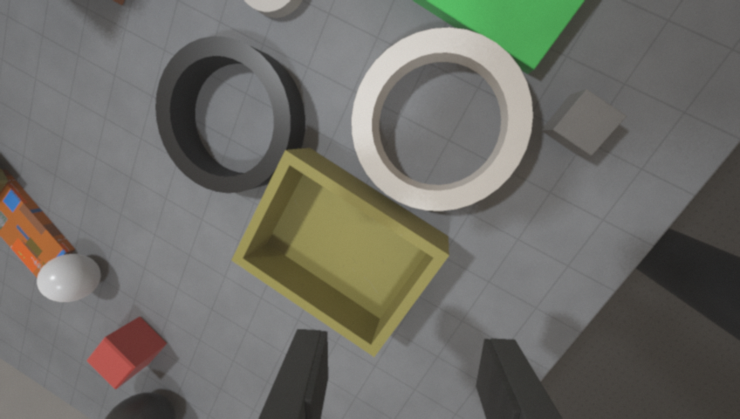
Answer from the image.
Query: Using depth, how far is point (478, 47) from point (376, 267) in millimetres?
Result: 149
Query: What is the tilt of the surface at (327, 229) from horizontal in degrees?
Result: 0
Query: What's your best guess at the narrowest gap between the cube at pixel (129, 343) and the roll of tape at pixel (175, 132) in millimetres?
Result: 156
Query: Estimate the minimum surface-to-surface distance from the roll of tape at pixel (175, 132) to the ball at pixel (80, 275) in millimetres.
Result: 136
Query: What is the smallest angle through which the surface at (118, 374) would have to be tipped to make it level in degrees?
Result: 0
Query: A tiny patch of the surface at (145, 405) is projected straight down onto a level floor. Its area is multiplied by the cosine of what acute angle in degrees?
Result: 88
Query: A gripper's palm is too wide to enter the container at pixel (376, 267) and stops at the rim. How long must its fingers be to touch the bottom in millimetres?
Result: 32
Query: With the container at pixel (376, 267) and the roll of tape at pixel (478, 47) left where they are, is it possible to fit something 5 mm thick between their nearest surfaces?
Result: Yes
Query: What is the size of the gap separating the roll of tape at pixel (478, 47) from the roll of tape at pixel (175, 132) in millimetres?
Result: 39
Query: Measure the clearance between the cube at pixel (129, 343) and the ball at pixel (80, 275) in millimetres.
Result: 40
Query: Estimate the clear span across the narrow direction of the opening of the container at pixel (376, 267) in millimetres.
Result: 72
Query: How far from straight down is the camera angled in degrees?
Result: 17
